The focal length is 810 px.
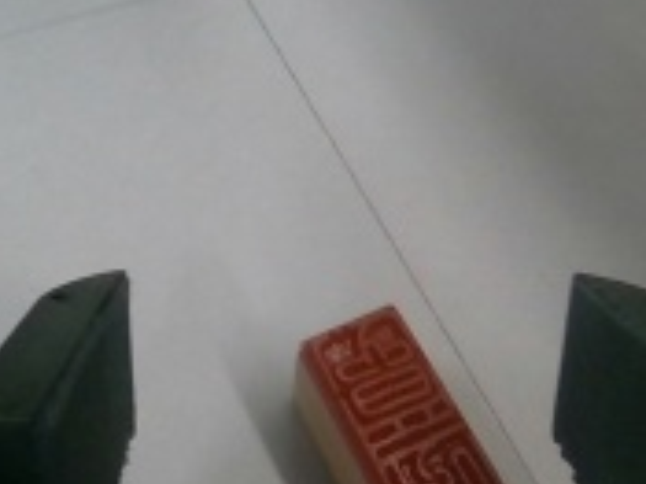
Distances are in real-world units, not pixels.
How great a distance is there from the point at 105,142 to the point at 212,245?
31 mm

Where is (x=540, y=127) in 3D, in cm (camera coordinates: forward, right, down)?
(16.4, 4.3, -2.3)

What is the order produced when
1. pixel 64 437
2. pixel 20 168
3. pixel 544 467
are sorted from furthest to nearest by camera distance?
pixel 20 168
pixel 544 467
pixel 64 437

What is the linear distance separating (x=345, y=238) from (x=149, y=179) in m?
0.038

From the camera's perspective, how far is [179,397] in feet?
0.415

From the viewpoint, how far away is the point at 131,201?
0.146 metres

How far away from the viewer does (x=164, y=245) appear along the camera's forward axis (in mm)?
141

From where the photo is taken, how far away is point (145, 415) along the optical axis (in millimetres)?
124

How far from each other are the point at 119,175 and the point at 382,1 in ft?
0.234

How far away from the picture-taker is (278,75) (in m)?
0.165

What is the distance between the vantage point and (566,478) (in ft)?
0.412

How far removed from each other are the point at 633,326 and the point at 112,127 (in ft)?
0.347

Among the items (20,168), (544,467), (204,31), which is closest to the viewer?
(544,467)

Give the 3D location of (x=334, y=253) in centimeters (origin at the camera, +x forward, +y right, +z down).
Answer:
(14.4, 0.2, 0.2)

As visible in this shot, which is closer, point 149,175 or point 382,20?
point 149,175

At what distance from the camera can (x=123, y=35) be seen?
167 millimetres

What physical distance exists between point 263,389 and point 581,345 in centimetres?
5.5

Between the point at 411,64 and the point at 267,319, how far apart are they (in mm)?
66

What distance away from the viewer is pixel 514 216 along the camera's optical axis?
15.2 cm

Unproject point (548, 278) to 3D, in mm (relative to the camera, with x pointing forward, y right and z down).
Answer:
(145, 40, 7)

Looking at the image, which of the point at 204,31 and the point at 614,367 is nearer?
the point at 614,367

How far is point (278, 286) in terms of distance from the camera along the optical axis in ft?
0.457

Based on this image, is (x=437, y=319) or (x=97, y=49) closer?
(x=437, y=319)
